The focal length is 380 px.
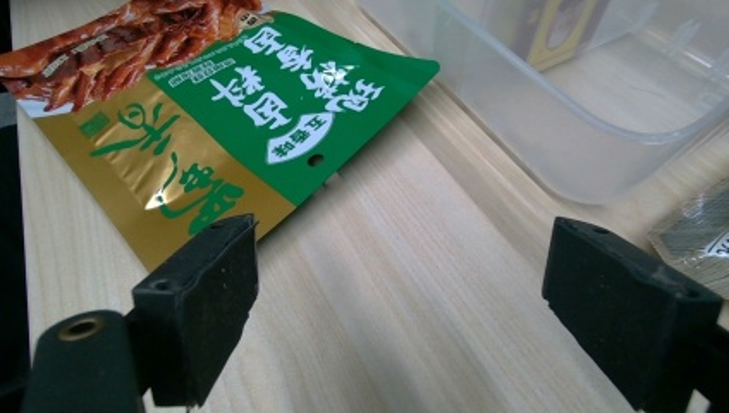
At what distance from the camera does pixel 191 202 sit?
0.551 feet

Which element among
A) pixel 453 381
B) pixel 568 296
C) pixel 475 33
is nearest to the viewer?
pixel 568 296

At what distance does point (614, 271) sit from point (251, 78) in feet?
0.62

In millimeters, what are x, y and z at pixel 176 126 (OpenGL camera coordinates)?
(-95, 40, -188)

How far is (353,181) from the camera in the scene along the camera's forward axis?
177 millimetres

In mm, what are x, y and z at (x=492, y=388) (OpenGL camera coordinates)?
(44, -62, -126)

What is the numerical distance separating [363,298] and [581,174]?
9.8 cm

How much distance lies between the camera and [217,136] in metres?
0.18

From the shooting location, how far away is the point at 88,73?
214 millimetres

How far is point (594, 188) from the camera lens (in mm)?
148

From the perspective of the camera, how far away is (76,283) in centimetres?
15.8

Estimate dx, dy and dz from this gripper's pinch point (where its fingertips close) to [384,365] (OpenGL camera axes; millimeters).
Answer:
(-2, -50, -20)

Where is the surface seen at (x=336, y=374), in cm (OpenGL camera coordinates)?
(-1.0, -5.9, -13.2)

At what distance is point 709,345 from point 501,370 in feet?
0.25

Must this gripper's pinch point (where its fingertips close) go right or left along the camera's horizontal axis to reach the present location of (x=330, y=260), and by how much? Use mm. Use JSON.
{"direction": "left", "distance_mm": 23}

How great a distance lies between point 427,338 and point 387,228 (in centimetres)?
4.8

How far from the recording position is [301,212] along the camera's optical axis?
0.556 ft

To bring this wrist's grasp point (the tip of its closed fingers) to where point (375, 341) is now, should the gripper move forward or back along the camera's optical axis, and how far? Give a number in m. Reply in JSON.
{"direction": "forward", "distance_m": 0.025}

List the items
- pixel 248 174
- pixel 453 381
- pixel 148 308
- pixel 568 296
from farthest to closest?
pixel 248 174 → pixel 453 381 → pixel 568 296 → pixel 148 308

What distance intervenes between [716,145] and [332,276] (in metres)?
0.19

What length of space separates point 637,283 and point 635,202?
0.12 metres

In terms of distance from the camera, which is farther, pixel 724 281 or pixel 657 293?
pixel 724 281

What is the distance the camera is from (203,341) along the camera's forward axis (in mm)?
68

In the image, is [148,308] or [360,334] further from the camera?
[360,334]

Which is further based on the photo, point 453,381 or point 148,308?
point 453,381

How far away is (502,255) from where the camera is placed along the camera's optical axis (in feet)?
0.50

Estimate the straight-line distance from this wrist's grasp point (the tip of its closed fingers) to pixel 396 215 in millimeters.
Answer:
53
